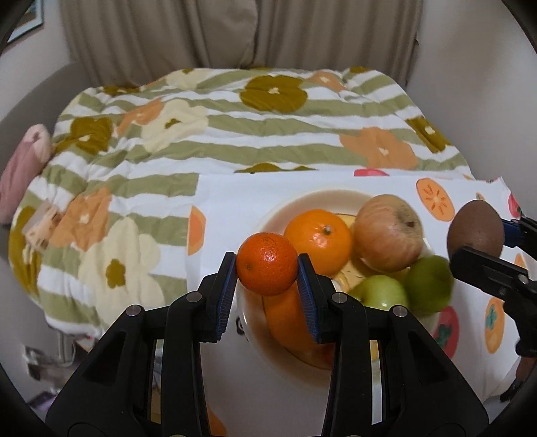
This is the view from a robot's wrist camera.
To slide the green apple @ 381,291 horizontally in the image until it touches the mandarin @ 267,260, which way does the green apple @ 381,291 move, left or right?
left
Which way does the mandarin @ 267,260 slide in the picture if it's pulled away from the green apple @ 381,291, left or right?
left
